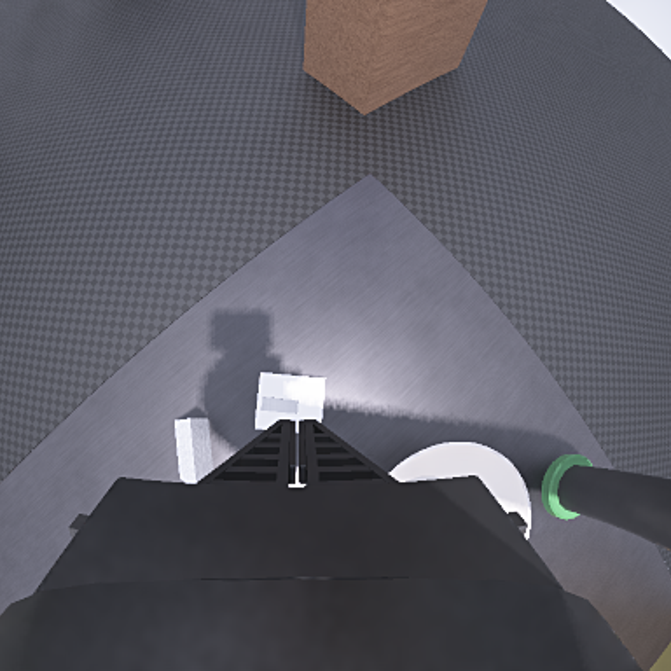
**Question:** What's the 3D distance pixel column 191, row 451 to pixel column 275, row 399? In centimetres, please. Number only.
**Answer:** 12

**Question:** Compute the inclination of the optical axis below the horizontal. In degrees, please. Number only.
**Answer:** 76

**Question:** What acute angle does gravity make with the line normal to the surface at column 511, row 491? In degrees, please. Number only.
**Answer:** 68

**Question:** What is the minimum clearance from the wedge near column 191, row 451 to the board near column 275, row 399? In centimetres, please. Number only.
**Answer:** 5

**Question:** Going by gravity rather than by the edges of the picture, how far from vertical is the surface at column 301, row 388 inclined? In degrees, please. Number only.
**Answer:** 90

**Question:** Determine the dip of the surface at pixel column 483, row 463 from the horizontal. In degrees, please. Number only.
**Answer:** 66

